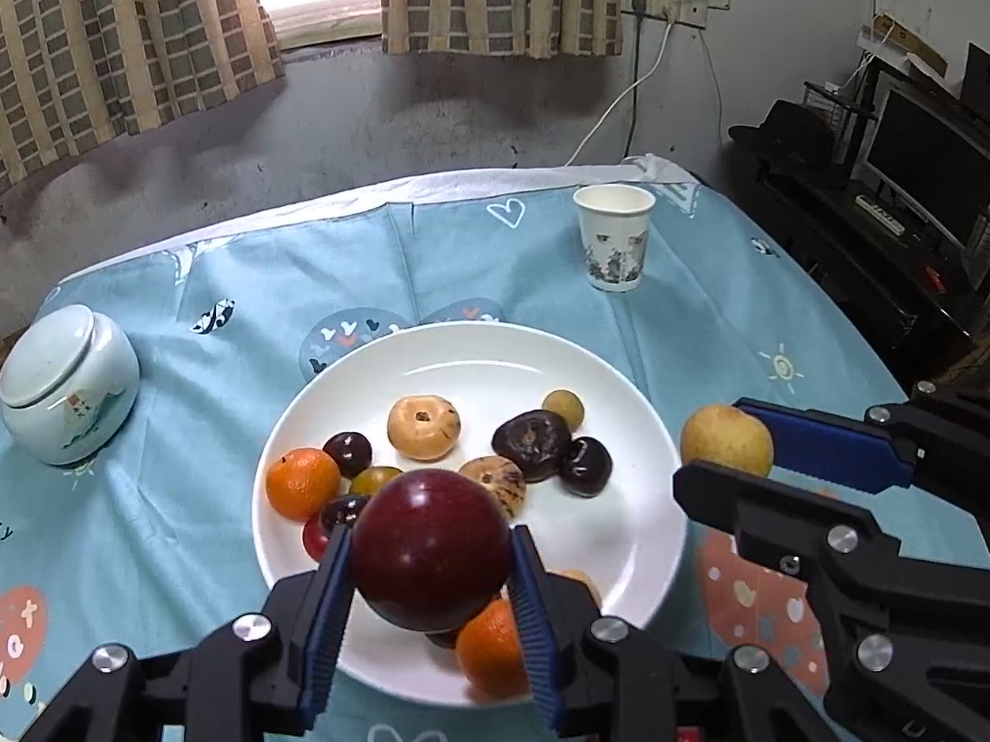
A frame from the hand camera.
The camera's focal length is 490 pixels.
Suppose a cable pulls the dark red plum and the paper cup toward the lens at the same speed. Does the paper cup arrive first?
A) no
B) yes
A

If the camera were centred on the orange at x=303, y=481 and should pan to centre the paper cup, which pan direction would be an error, right or left?
A) left
B) right
A

If the photo were cut vertically halfway between the orange at x=303, y=481 and the paper cup, would the orange at x=303, y=481 be on the right or left piece?
A) left
B) right
A

Numbering the items starting from the image's left edge, which gets number 1, the dark red plum or the pale ceramic lidded jar?
A) the pale ceramic lidded jar
B) the dark red plum
A

Rebuilding this photo as paper cutout layers, should the dark red plum be placed in front of the pale ceramic lidded jar?
A) yes
B) no
A

